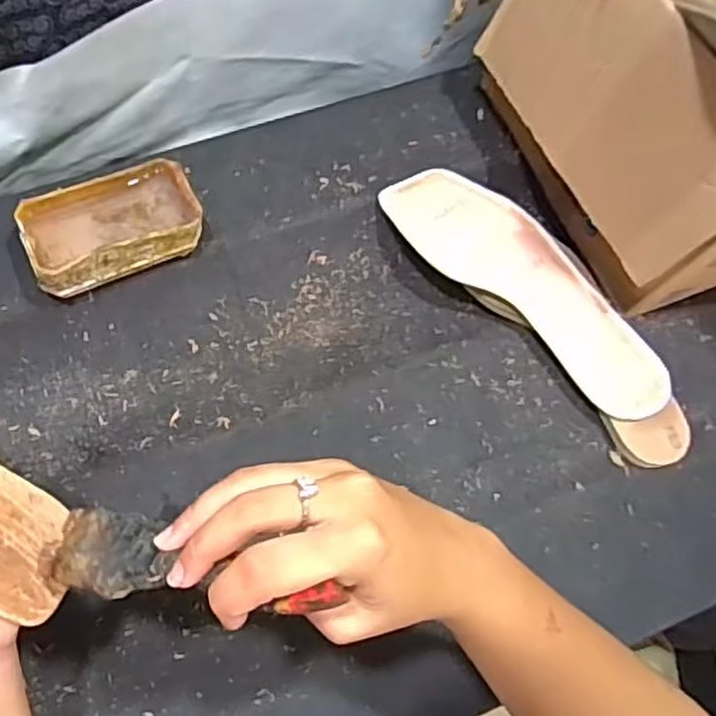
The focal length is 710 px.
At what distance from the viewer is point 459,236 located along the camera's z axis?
1.889ft

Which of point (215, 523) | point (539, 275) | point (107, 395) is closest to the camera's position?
point (215, 523)

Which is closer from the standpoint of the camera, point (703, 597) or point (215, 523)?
point (215, 523)

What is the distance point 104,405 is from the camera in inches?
19.72

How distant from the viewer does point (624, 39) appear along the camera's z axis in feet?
1.635

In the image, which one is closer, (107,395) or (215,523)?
(215,523)

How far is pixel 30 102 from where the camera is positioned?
25.51 inches

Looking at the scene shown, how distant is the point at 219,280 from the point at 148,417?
122 millimetres

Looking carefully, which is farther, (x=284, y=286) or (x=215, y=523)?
(x=284, y=286)

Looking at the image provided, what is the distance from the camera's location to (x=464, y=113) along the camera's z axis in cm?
64.4

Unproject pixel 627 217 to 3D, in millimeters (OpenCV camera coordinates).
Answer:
(171, -90, 528)

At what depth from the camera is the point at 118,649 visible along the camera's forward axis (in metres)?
0.415

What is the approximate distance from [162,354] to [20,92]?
31.7cm

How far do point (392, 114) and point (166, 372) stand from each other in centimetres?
29.6

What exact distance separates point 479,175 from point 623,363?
7.55 inches

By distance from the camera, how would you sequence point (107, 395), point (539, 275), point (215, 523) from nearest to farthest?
point (215, 523)
point (107, 395)
point (539, 275)

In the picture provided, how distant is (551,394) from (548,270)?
0.300 feet

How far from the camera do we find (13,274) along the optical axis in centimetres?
48.9

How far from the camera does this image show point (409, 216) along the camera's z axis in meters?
0.574

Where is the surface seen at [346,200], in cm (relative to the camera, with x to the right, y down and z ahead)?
(-1.5, -12.4, 58.8)

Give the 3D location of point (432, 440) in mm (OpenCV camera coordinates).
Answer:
(47, 61, 522)

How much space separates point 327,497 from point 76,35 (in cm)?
56.2

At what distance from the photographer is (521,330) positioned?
0.572 m
